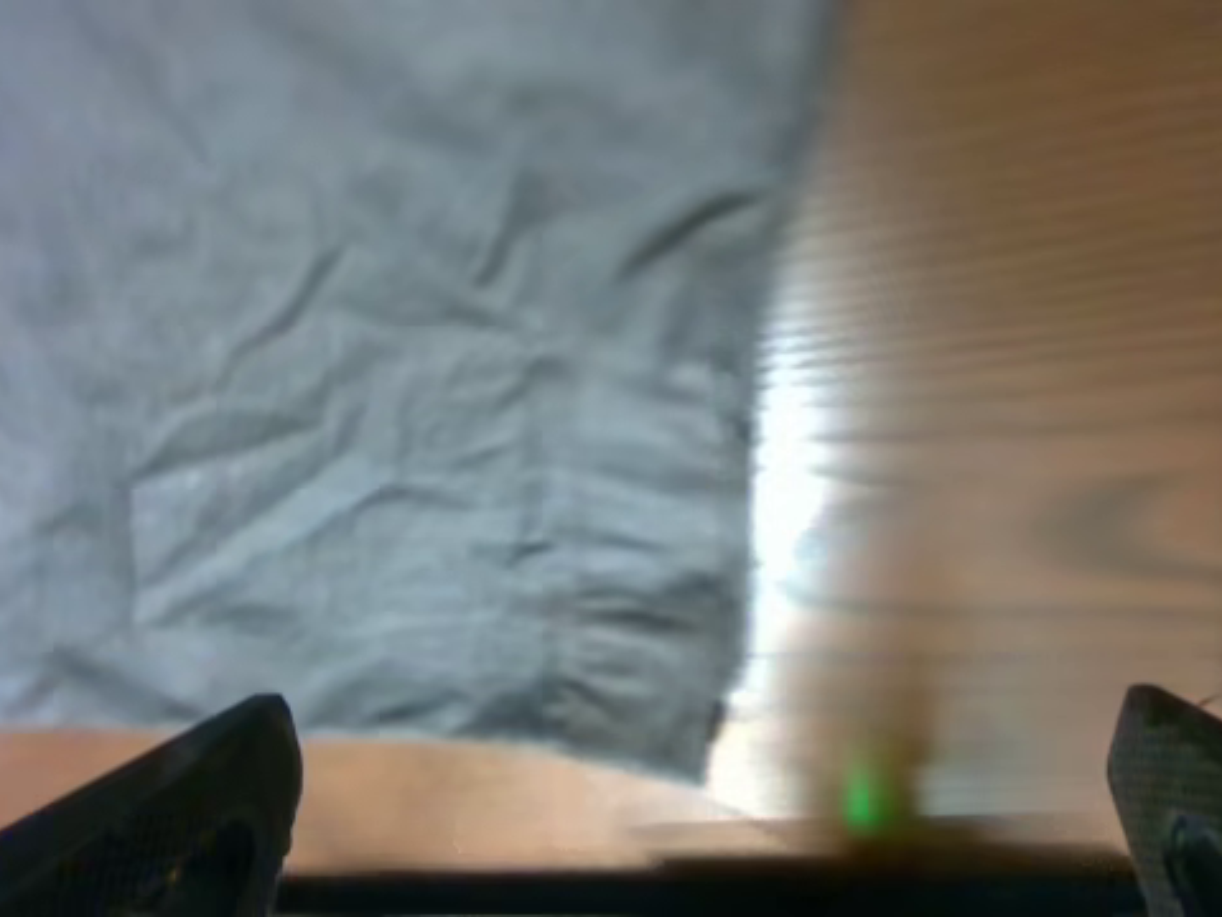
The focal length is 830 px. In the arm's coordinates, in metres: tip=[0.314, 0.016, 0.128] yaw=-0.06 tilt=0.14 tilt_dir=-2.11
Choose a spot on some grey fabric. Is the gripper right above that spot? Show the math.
Grey fabric: pixel (334, 250)
Going straight down, the gripper lands at: (736, 309)
Gap right in the image ≈ -0.105 m
Gap up in the image ≈ 0.012 m
Image right, in the arm's axes = (cos(yaw), sin(yaw)) = (cos(-0.06), sin(-0.06)) = (0.998, -0.060)
Image up, in the arm's axes = (-sin(yaw), cos(yaw)) = (0.060, 0.998)
Move = gap right × image right + gap up × image up = -0.105 × (0.998, -0.060) + 0.012 × (0.060, 0.998) = (-0.104, 0.018) m
Goal = tip + move = (0.314, 0.016) + (-0.104, 0.018) = (0.210, 0.034) m
Distance to move = √((-0.104)² + 0.018²) = 0.106 m
Lined up (within 0.02 m)? 0.106 ≥ 0.02, so no
